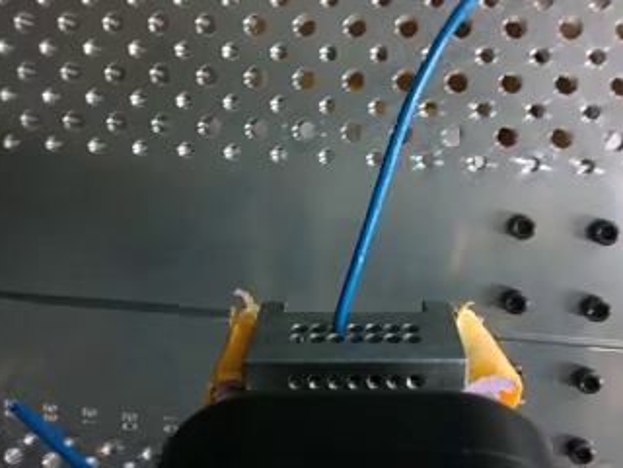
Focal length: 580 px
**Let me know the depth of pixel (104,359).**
Looking through the camera, pixel (104,359) is about 27.1 cm away.

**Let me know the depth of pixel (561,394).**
Looking through the camera, pixel (561,394) is about 23.2 cm away.

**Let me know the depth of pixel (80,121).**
Looking through the camera, pixel (80,121) is about 25.7 cm away.

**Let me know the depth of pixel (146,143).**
Looking through the camera, pixel (146,143) is about 25.3 cm away.

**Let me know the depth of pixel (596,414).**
Looking through the camera, pixel (596,414) is about 23.0 cm away.

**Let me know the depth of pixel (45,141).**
Looking through the camera, pixel (45,141) is about 26.2 cm away.

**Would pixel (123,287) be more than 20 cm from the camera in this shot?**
yes

